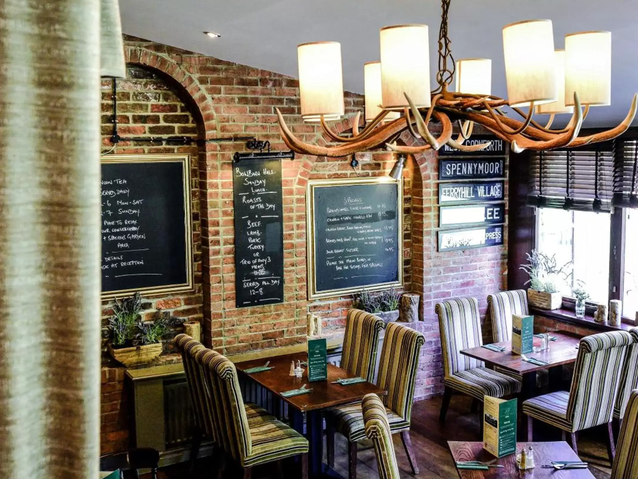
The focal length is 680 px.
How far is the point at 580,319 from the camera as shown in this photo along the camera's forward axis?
18.1 ft

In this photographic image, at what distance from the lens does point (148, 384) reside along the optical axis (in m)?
4.50

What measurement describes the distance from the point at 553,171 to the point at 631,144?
0.76 metres

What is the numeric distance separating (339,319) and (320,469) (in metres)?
1.26

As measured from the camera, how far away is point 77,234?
0.58 meters

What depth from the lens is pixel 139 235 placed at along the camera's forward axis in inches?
181

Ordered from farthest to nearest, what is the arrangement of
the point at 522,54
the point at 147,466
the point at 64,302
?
the point at 147,466, the point at 522,54, the point at 64,302

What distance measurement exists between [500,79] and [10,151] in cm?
402

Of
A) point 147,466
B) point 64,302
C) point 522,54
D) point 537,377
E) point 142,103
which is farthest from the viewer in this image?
point 537,377

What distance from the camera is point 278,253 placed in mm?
4998

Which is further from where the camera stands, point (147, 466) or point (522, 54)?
point (147, 466)

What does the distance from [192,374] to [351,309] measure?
54.2 inches

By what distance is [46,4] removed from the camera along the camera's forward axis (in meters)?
0.56

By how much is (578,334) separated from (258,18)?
11.8 feet

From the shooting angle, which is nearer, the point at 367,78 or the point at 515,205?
the point at 367,78

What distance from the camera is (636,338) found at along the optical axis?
4454mm

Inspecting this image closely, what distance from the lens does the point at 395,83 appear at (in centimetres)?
192

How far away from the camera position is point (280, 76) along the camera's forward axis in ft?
15.9

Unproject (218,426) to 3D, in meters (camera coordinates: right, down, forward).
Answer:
(-0.60, 1.11, 4.10)

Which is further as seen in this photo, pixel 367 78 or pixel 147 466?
pixel 147 466

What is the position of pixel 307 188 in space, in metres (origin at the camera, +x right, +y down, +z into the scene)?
(-0.08, -0.38, 5.13)

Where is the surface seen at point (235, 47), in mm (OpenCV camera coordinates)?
(-522, -1204, 4247)

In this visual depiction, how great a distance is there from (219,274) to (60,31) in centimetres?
425
